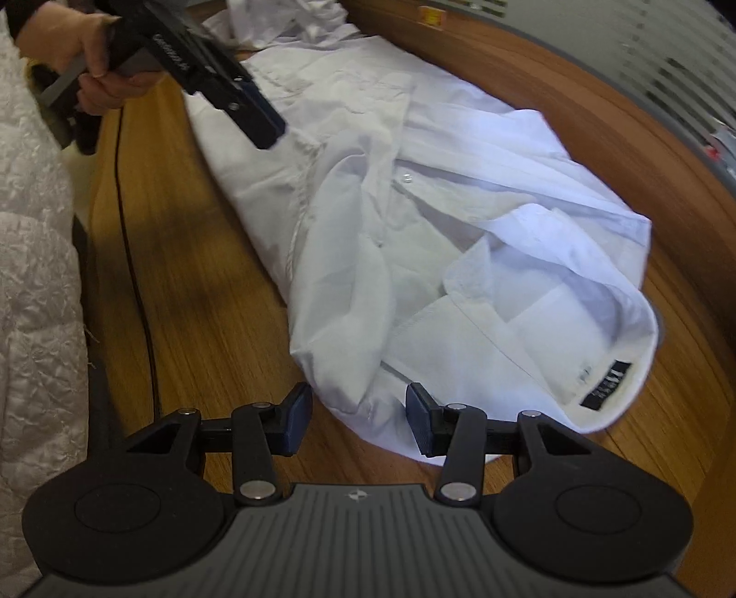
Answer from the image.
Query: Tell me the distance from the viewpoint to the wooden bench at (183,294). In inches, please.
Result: 10.5 in
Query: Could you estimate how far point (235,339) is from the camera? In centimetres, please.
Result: 24.7 cm
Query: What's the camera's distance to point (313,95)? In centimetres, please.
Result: 37.2 cm
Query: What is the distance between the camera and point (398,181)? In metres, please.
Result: 0.318 m
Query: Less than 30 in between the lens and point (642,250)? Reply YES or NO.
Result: YES
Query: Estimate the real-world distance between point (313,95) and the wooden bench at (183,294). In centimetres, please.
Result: 28.9 cm
